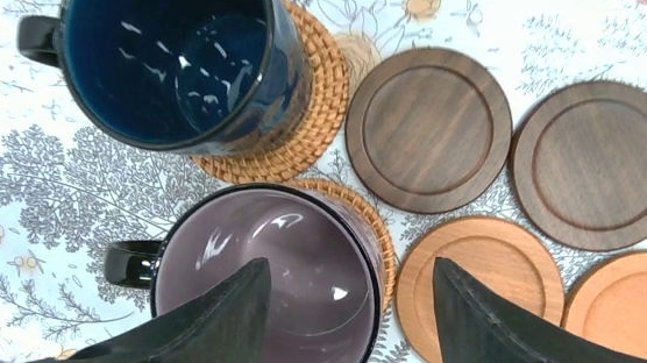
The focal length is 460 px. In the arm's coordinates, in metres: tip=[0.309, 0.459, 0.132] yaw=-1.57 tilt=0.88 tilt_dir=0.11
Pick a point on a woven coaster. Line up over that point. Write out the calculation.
Woven coaster: pixel (274, 165)
Going straight down, the gripper lands at: (357, 264)
Gap right in the picture ≈ -0.059 m
Gap up in the picture ≈ 0.045 m
Picture right, in the arm's axes = (cos(yaw), sin(yaw)) = (cos(-1.57), sin(-1.57)) = (0.001, -1.000)
Picture up, in the arm's axes = (-sin(yaw), cos(yaw)) = (1.000, 0.001)
Move = gap right · picture right + gap up · picture up = -0.059 · (0.001, -1.000) + 0.045 · (1.000, 0.001) = (0.045, 0.059) m
Target = tip + move = (0.309, 0.459) + (0.045, 0.059) = (0.354, 0.518) m
Distance to move = √(0.045² + 0.059²) = 0.074 m
Already lined up (within 0.02 m)? 0.074 ≥ 0.02, so no
